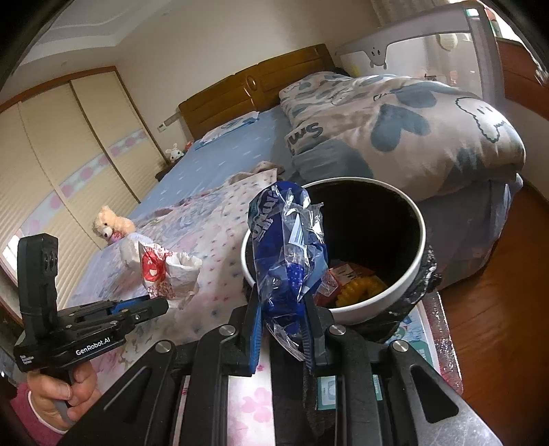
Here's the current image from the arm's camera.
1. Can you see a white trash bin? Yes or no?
yes
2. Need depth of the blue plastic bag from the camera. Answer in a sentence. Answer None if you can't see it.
The blue plastic bag has a depth from the camera of 11.3 cm.
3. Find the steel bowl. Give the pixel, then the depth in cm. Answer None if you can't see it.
None
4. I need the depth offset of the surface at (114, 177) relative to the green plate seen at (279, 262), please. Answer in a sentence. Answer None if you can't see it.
None
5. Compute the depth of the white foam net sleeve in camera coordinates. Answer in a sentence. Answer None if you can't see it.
None
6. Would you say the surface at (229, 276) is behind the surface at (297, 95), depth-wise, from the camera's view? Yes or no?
no
